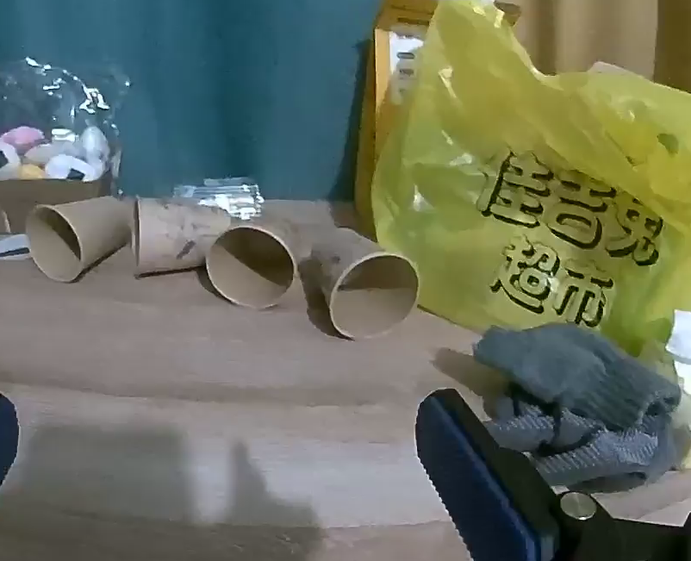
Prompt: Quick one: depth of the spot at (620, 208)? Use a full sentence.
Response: Seen from the camera, the spot at (620, 208) lies at a depth of 371mm.

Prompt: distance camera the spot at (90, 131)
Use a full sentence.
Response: From the viewpoint of this photo, the spot at (90, 131) is 515mm away.

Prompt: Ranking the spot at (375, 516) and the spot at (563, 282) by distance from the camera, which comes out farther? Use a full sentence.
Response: Out of the spot at (375, 516) and the spot at (563, 282), the one further from the camera is the spot at (563, 282).

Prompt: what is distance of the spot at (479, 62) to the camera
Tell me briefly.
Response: The depth of the spot at (479, 62) is 374mm.

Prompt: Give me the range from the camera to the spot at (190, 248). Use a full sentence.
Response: Judging by eye, the spot at (190, 248) is 442mm from the camera.

